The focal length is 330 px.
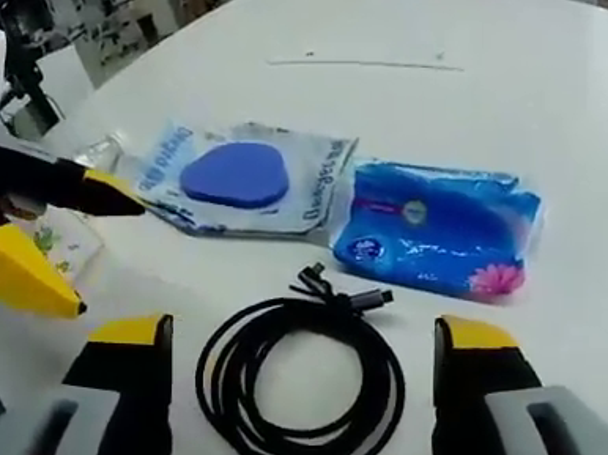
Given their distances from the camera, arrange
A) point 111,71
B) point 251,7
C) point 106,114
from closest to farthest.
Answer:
point 106,114 → point 251,7 → point 111,71

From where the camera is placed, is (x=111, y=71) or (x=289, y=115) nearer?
(x=289, y=115)

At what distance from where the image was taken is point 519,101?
301 millimetres

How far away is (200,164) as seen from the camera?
0.314 metres

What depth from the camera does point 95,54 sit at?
3525mm

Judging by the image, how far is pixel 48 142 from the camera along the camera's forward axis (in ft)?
1.617

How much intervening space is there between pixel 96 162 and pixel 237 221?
0.638ft

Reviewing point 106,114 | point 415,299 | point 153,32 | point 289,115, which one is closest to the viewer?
point 415,299

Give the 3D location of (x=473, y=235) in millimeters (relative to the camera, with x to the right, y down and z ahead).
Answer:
(114, 9, 204)

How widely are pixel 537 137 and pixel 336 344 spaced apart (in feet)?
0.890

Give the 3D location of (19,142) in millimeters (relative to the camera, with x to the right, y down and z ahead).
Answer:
(-194, -48, 159)

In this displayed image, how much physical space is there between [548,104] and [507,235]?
8.88 inches

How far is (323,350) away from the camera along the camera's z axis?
19.4 centimetres

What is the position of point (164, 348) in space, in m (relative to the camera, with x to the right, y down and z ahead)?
(-0.042, 0.038, 0.091)

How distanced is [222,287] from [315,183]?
0.109 meters

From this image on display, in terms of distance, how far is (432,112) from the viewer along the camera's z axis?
317 millimetres

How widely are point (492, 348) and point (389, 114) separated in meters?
0.295

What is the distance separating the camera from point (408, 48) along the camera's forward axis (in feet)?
1.394

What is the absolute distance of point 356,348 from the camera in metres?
0.186

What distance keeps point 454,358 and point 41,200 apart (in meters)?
0.231

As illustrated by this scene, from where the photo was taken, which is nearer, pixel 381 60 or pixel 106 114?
pixel 381 60

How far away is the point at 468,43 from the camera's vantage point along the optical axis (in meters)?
0.410

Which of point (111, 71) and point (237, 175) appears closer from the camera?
point (237, 175)
